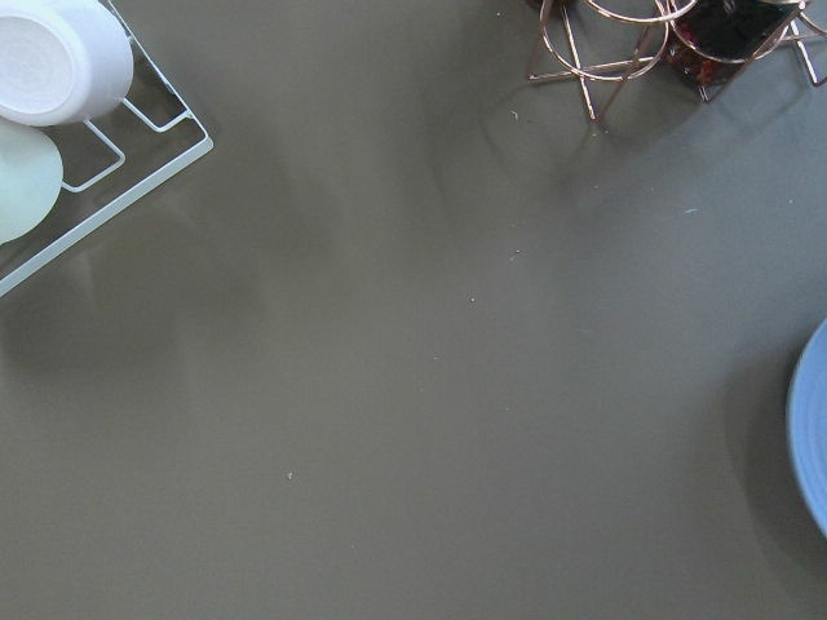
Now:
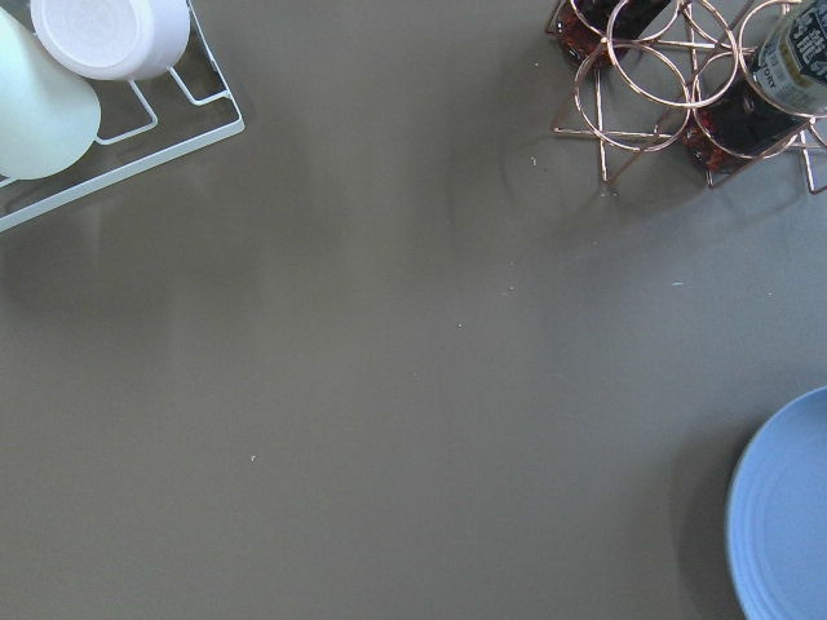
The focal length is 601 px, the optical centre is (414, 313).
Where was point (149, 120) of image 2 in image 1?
[116, 158]
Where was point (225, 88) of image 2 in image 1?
[185, 109]
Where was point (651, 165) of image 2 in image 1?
[639, 93]
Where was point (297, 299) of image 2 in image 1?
[302, 306]
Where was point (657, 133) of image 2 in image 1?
[637, 58]
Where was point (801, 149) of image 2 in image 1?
[795, 41]
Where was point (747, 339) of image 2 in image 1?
[775, 252]
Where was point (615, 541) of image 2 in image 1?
[677, 489]
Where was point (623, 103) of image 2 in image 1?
[597, 35]
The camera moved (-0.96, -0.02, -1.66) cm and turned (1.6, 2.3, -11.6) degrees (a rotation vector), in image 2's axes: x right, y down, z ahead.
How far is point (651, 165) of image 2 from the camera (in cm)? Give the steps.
In image 1: (639, 93)
Lens distortion: small
With the camera's turn undone = (639, 93) rotated by (-1.6, -2.3, 11.6) degrees = (647, 161)
Disparity in x = 647 - 651 = -4 px, too small to triangulate
Depth ≈ 48.2 cm
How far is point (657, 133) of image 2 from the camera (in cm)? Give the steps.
In image 1: (637, 58)
Lens distortion: small
With the camera's turn undone = (637, 58) rotated by (-1.6, -2.3, 11.6) degrees = (652, 127)
Disparity in y = 127 - 133 = -6 px, too small to triangulate
Depth ≈ 47.7 cm
